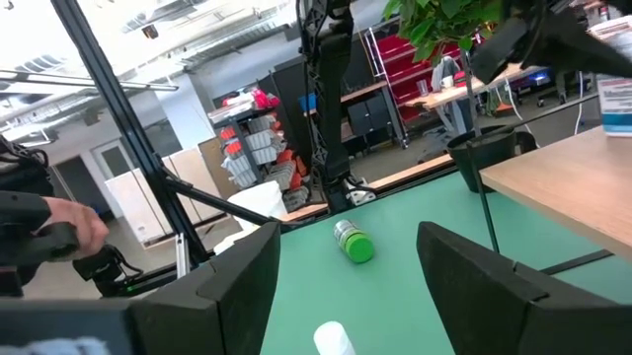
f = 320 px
Which way is the green cap, left or right of the gripper jaws? -> Right.
how much further forward from the gripper tips to the white bottle located at (332, 340)
Roughly is fine. Spell it out. -> Thirteen centimetres.
Looking down the gripper's axis, how far ahead of the tips is the green cap? Roughly is fine. Spell it out. -> Thirty-five centimetres.
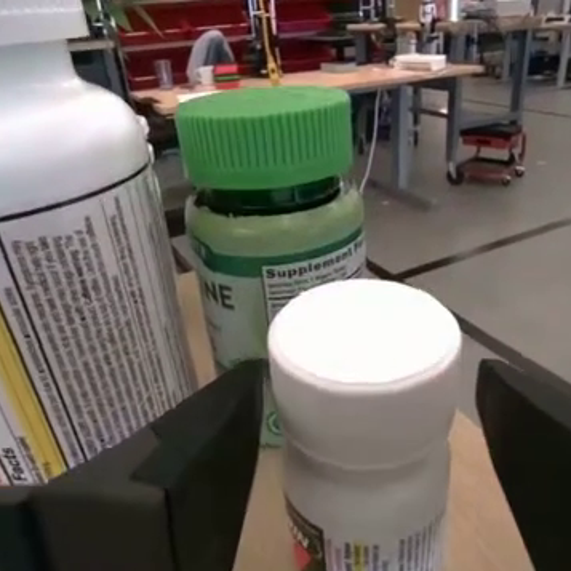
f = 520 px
Which way is the cap located at (264, 136), left or right of the gripper jaws? -> Left.
how much further forward from the gripper tips to the cap located at (264, 136)
Roughly is fine. Spell it out. -> Two centimetres.
